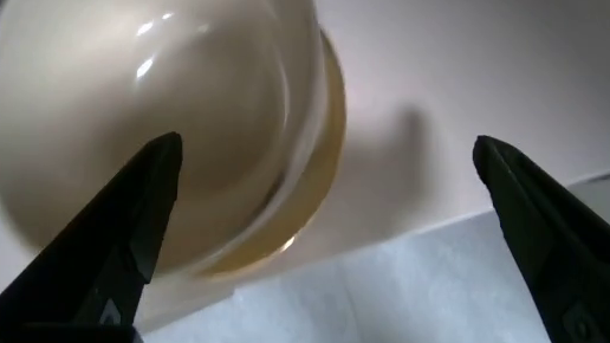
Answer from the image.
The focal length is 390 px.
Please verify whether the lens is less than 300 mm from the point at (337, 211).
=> Yep
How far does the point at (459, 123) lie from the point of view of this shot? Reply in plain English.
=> The point at (459, 123) has a depth from the camera of 171 mm.
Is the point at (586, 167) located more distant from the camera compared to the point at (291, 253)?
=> Nope
